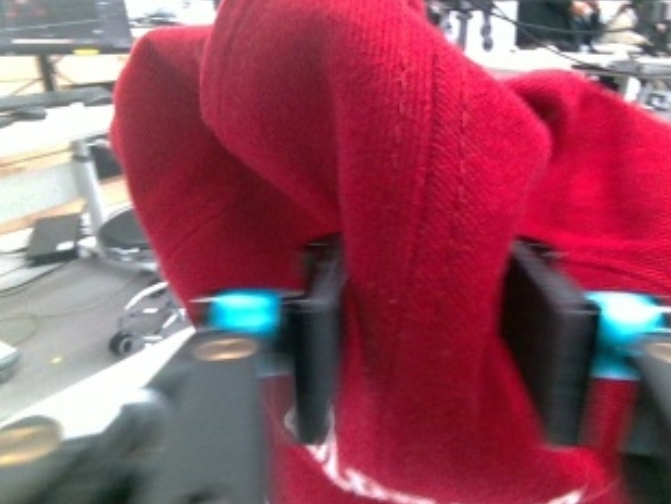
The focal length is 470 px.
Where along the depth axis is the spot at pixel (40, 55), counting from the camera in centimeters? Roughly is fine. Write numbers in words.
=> one hundred sixty centimetres
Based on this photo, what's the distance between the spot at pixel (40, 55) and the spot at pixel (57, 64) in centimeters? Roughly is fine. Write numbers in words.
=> thirteen centimetres
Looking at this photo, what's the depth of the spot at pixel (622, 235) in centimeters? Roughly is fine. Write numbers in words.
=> eleven centimetres
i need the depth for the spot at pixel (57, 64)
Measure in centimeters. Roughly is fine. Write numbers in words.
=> one hundred seventy-three centimetres
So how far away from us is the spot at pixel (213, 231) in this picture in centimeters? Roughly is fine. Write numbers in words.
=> thirteen centimetres
